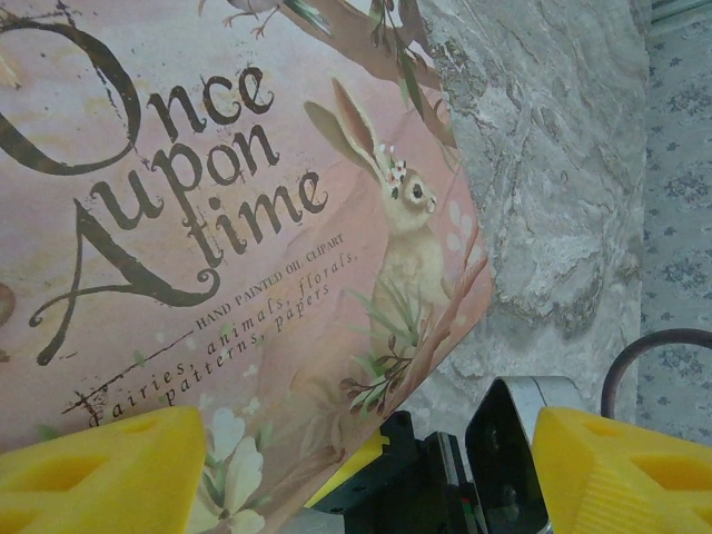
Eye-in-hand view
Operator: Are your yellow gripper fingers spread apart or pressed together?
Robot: Spread apart
Operator: What is the direct line distance between the point near 224,223 and the spot at pixel 315,453 in inches?
Robot: roughly 2.6 inches
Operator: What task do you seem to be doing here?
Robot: Handling a printed item
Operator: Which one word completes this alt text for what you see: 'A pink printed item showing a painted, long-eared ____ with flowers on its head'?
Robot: Rabbit
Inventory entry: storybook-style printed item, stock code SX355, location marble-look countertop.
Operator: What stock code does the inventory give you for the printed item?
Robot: SX355
